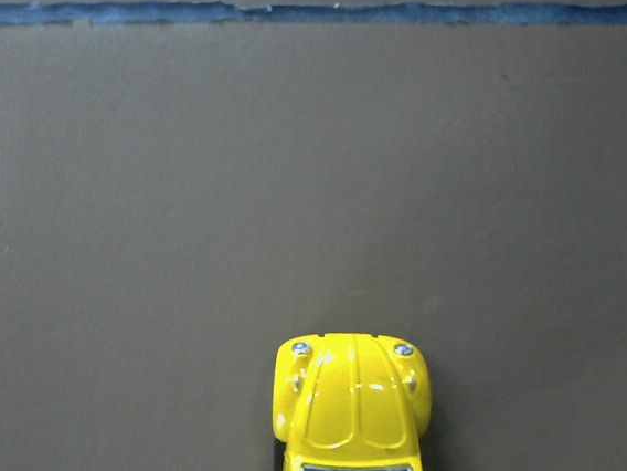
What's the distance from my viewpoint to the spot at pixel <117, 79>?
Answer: 18.8 cm.
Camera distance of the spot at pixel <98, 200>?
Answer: 17.9 cm.
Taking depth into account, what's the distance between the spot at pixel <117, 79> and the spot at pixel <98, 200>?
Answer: 4.6 cm.
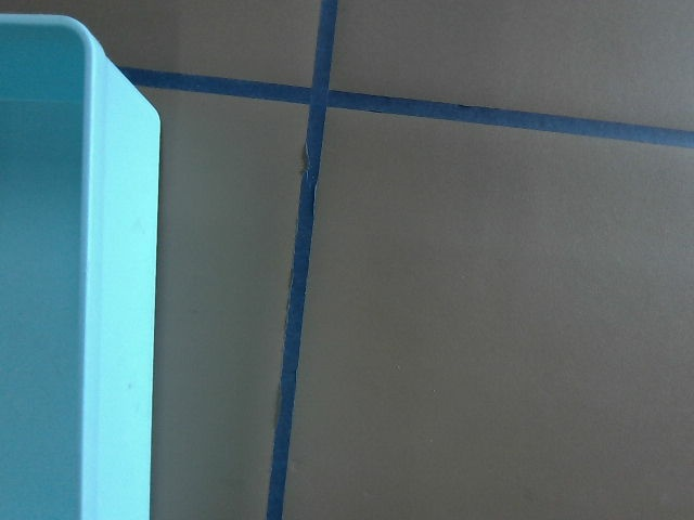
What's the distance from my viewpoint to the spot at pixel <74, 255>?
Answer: 30.6 cm.
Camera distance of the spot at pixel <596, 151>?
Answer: 31.0 cm.
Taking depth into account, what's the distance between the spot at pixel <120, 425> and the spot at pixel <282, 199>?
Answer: 15.3 cm.
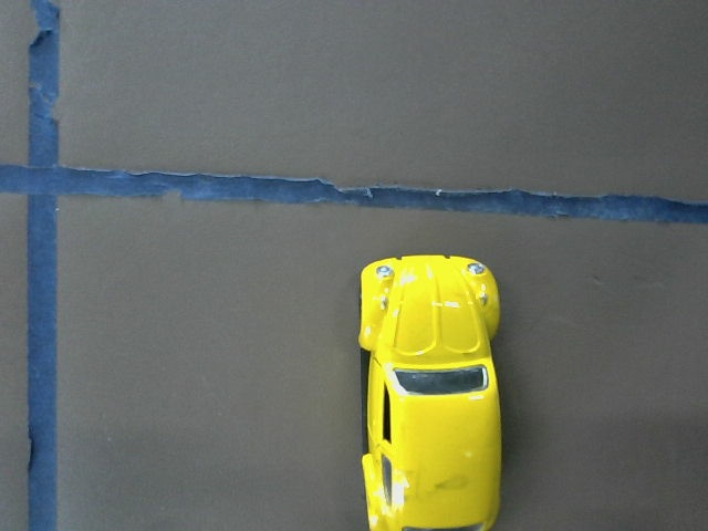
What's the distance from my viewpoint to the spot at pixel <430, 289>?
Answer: 16.8 cm.
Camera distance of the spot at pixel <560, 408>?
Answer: 19.8 cm.
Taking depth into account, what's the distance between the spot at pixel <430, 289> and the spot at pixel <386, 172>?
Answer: 4.8 cm.
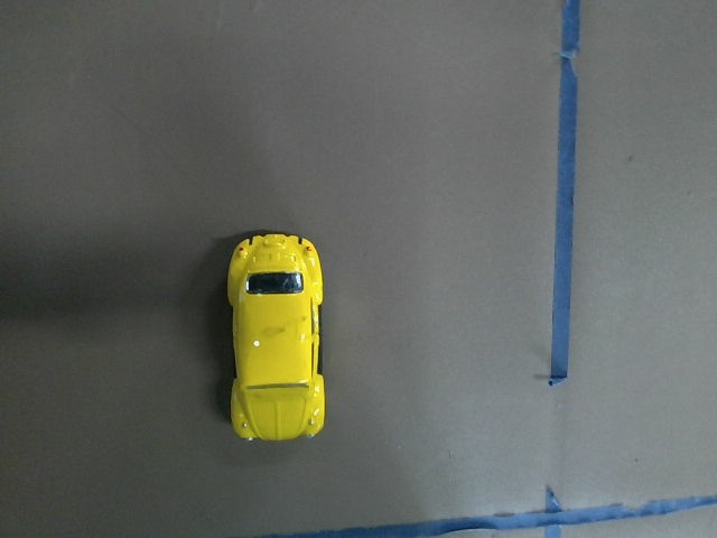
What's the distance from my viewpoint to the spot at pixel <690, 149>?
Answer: 29.3 cm.
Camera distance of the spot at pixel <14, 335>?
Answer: 26.4 cm.
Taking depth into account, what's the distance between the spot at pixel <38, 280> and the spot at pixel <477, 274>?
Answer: 23.0 cm.
